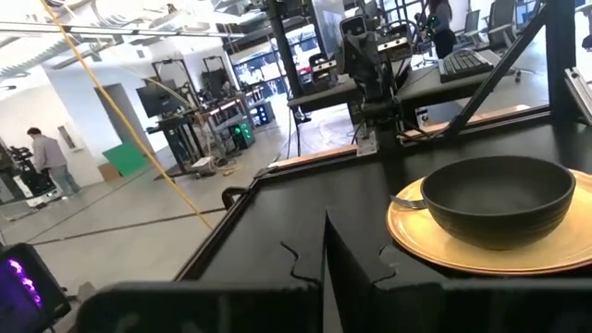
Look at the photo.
[request] Tell me the distance from the camera to the surface at (338, 261). Measure in cm.
[reply] 8.7 cm
[request] What distance is there between the surface at (565, 124) and the surface at (228, 192) in cm?
[reply] 75.2 cm
[request] Please compute the straight-line distance between the surface at (540, 105) and the surface at (484, 252). Measure in cm.
[reply] 54.1 cm
[request] Which object has the greater depth, the surface at (30, 210) or the surface at (228, 192)?
[reply] The surface at (30, 210)
